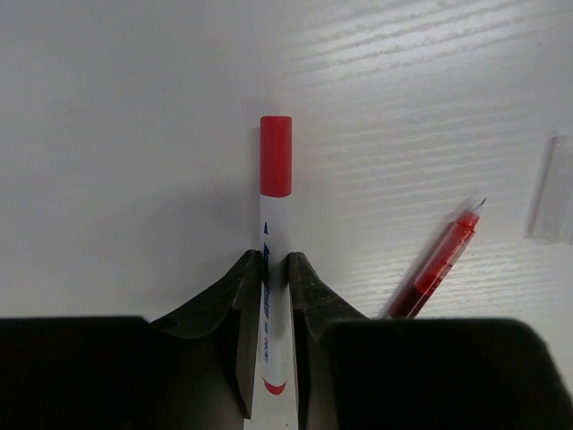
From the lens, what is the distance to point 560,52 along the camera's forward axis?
13.5 centimetres

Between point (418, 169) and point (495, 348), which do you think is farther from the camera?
point (418, 169)

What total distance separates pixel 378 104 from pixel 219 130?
0.066 metres

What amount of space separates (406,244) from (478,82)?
72 millimetres

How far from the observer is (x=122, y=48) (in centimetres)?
14.2

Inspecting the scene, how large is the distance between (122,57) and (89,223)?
0.243 ft

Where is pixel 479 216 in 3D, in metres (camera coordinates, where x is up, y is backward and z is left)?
(0.002, -0.148, -0.081)

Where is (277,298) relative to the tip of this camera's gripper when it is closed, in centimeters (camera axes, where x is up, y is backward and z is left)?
(-1.7, 0.0, -0.1)

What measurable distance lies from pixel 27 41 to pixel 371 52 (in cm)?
14.1

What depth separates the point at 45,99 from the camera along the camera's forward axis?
0.148 meters

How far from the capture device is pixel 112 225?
15.9 centimetres

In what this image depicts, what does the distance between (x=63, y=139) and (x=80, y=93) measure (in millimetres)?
21

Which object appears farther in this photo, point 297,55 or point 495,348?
point 297,55

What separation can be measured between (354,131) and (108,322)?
129 mm

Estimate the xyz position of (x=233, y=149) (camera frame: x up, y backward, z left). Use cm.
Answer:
(3.0, -14.9, 2.4)

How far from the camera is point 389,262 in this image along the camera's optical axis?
15.7 centimetres

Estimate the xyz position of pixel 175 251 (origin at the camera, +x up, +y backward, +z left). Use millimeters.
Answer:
(-14, -161, 52)

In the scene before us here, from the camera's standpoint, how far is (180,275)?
163 mm

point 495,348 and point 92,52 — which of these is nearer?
point 495,348

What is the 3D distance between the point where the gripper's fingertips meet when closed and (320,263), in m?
0.023

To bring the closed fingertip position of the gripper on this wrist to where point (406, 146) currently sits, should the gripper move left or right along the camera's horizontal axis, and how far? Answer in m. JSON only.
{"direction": "right", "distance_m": 0.055}

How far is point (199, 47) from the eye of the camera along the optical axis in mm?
140

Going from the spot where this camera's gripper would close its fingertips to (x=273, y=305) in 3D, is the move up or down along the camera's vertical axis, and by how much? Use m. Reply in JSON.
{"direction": "down", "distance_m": 0.020}

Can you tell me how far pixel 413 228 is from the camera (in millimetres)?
153

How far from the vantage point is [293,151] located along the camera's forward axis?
0.486ft
